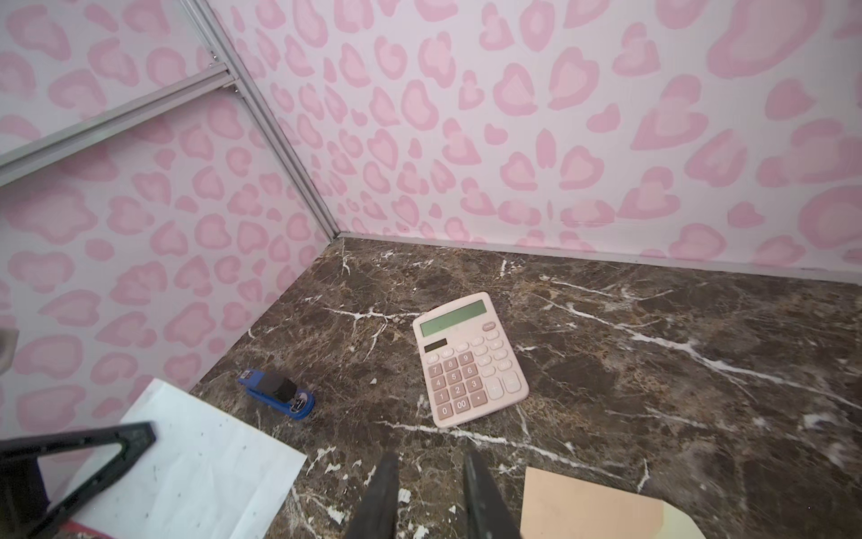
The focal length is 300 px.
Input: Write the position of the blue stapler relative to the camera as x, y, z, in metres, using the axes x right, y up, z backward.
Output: (-0.221, -0.154, -0.422)
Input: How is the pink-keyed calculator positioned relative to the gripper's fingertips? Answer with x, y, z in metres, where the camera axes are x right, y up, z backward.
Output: (0.058, -0.074, -0.282)
